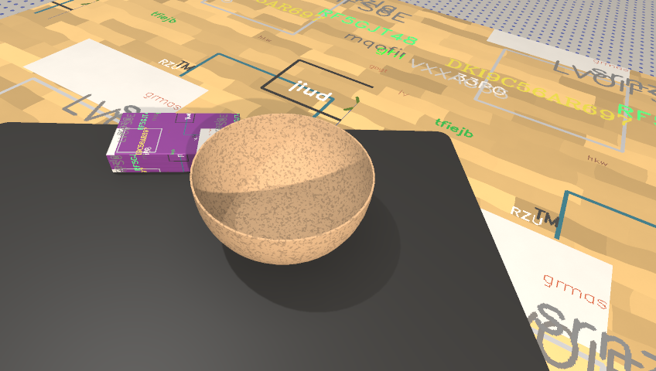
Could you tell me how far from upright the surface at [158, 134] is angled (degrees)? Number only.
90
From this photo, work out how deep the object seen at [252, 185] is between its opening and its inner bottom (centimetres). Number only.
4.9
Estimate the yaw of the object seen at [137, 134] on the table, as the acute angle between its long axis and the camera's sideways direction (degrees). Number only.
6
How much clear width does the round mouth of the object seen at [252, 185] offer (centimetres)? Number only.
10.8
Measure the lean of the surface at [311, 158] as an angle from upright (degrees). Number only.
29
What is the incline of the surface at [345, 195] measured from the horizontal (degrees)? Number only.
53
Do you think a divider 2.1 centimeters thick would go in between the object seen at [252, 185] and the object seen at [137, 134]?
No.
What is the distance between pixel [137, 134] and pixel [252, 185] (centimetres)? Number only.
9.8
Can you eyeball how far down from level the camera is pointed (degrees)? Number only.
46
